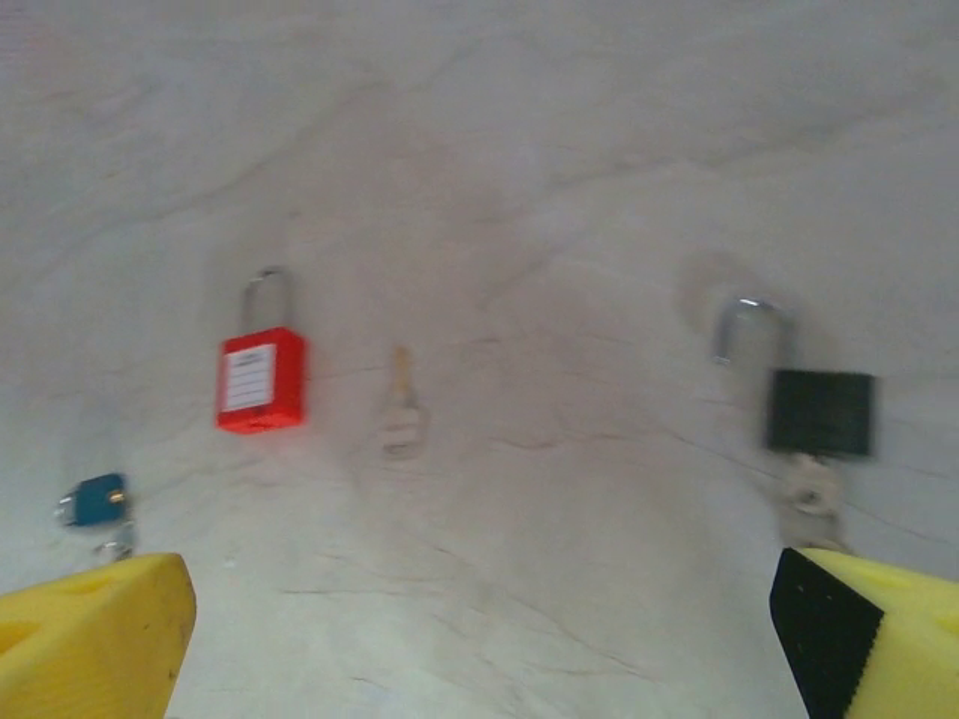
If the red padlock at pixel 262,378 should be pushed toward the small blue padlock at pixel 96,499, do the fingers go on its left or right side in the camera image?
Answer: right
If the two objects switched spots, which would shift left in the camera's view, the small blue padlock at pixel 96,499 or the black padlock at pixel 820,412?
Answer: the black padlock
Taking error as where the robot ended minus where it should be, in image x increasing rightward: if it should be at the black padlock at pixel 820,412 but ended at the red padlock at pixel 262,378, is the error positive or negative?
Answer: negative
A caption banner slides in from one edge of the photo. From which edge, top or bottom, must it come to cover the small blue padlock at pixel 96,499 before the red padlock at pixel 262,378?
Answer: bottom
